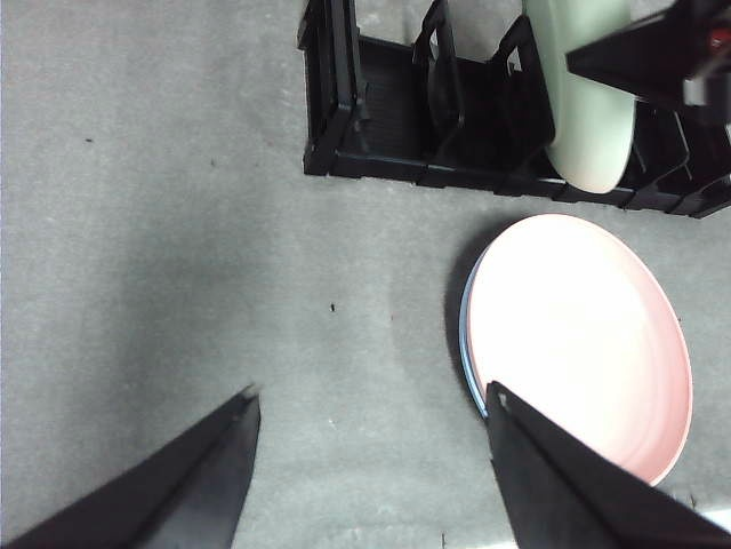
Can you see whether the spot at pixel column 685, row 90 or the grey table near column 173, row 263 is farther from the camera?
The more distant is the grey table near column 173, row 263.
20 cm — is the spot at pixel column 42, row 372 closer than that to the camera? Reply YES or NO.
NO.
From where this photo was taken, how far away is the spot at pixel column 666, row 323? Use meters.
Depth: 0.412 m.
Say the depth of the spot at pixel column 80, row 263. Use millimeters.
It's roughly 294 mm from the lens.
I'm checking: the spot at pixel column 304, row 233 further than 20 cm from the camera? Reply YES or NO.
YES.
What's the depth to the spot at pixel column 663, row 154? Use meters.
Roughly 0.435 m.
